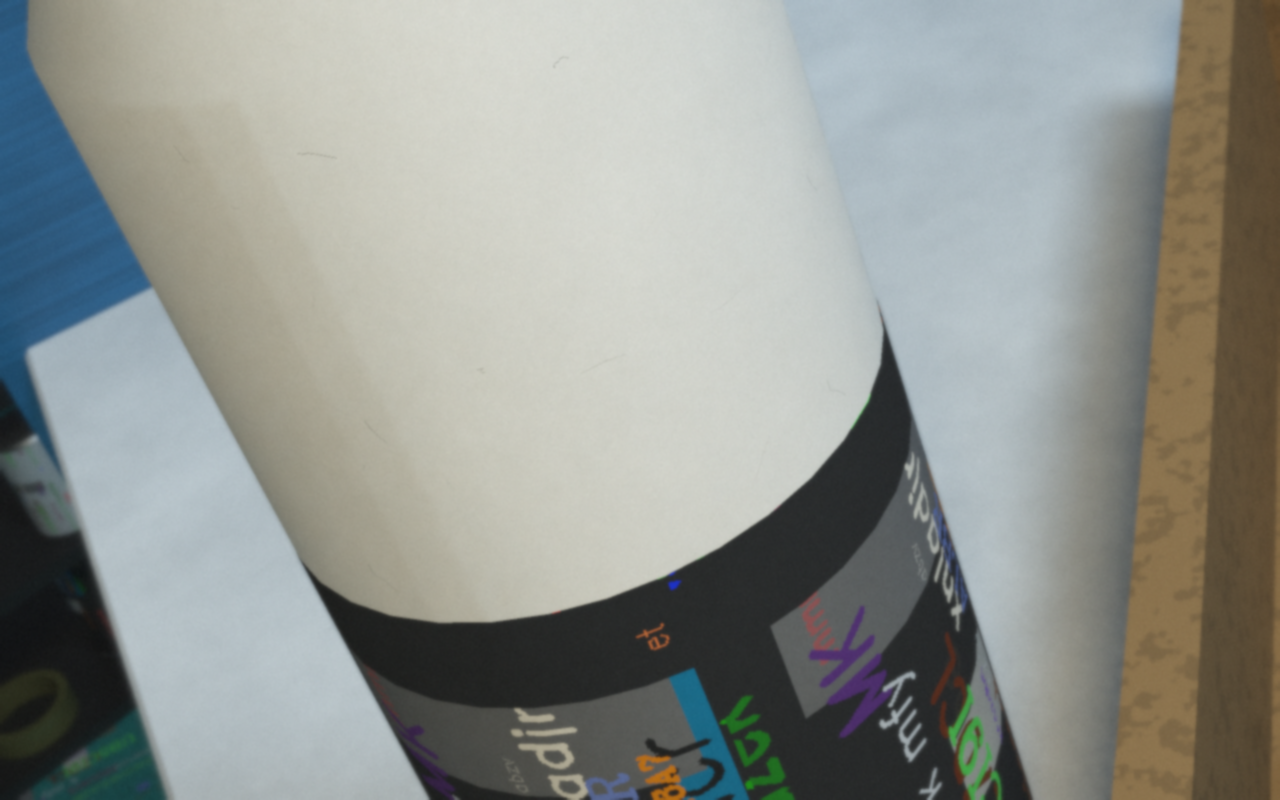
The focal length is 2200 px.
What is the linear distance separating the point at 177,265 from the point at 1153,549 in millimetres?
181

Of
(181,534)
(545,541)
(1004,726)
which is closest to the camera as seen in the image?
(545,541)

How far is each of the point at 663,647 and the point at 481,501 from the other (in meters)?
0.033

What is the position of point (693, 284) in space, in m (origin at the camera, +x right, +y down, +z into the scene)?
(0.006, -0.013, 0.255)

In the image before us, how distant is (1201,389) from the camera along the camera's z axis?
0.392 meters

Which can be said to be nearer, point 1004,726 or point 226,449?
point 1004,726

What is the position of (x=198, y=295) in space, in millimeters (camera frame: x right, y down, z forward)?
(-52, -12, 257)

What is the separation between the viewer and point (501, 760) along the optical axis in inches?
11.52

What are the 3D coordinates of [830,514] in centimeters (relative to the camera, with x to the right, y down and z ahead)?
(2.4, 1.5, 28.1)

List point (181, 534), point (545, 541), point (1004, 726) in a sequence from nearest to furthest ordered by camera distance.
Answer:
point (545, 541) → point (1004, 726) → point (181, 534)

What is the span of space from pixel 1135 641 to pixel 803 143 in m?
0.121

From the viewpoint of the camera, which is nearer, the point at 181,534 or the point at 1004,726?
the point at 1004,726

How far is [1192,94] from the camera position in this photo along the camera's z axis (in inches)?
18.49

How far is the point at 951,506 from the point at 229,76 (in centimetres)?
30.4

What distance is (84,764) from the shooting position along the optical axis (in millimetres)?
2060

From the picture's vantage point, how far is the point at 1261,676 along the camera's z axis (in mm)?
414

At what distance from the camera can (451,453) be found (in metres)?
0.258

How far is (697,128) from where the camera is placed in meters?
0.249

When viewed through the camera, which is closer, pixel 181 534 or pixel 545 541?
pixel 545 541

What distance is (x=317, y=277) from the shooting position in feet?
0.803

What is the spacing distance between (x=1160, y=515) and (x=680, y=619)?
126 millimetres

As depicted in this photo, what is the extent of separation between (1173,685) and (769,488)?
0.326 feet

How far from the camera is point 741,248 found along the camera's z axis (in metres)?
0.259
